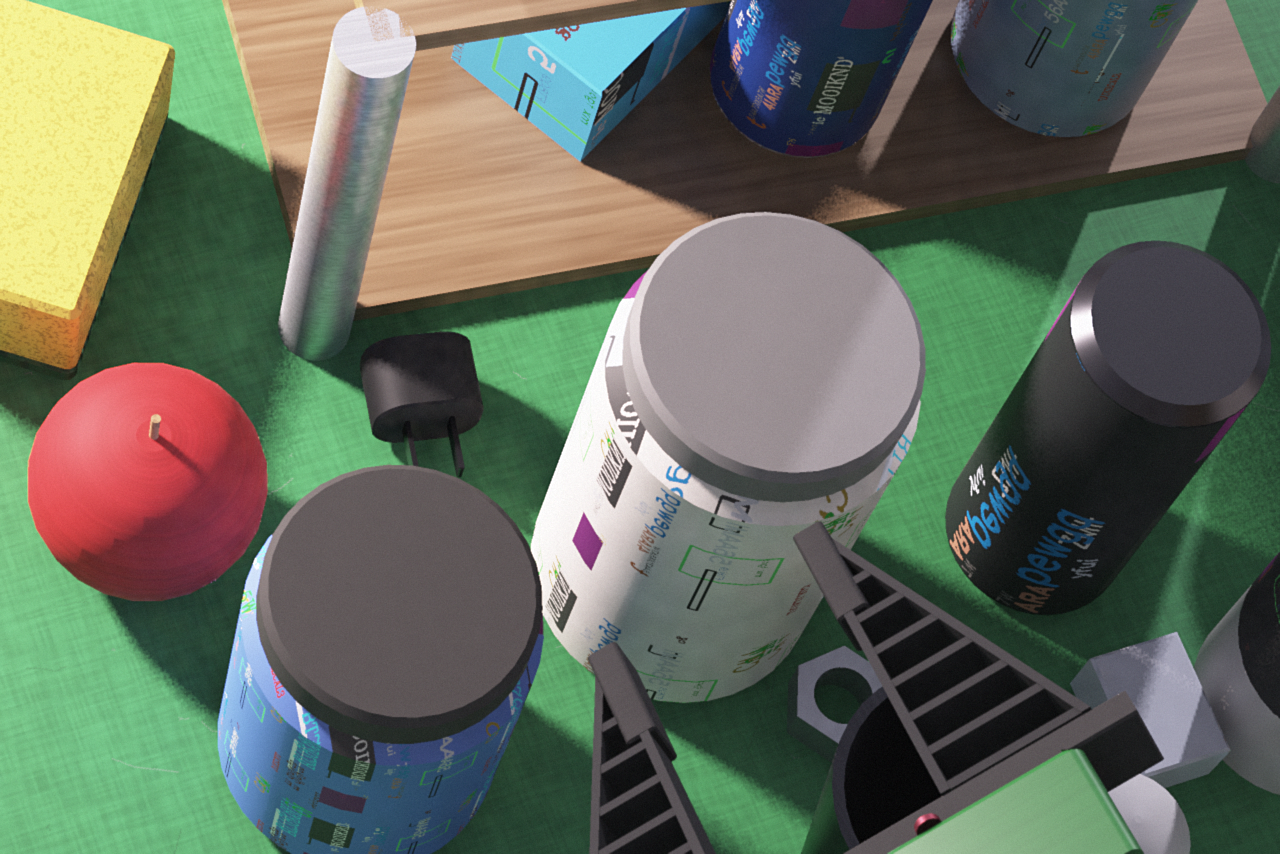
> how far between the can at (x=1107, y=425) and the charger at (x=422, y=390)
about 19.4 cm
> Estimate the camera's range to the can at (x=1107, y=425).
about 89.5 cm
> I want to know how far the spot at (x=799, y=282) is from the camera.
about 86.4 cm
> how about the charger at (x=422, y=390), is it farther than 43 cm from the camera
(Y/N)
Y
